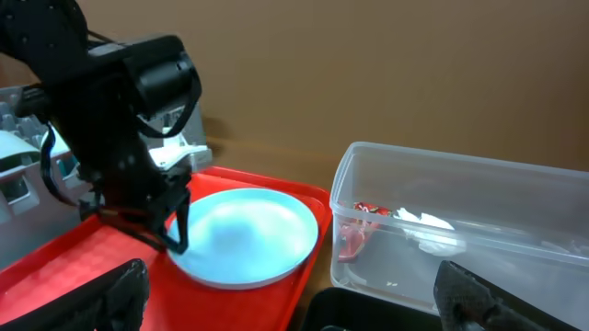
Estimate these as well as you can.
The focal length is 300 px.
Q1. Measure the sideways offset of the plate near (248, 229) from the jaws.
A1. Left: 5.9 cm.

Q2. Robot self-check: advance 20 cm in gripper direction; still short of the plate near (248, 229)? Yes or no?
A2. Yes.

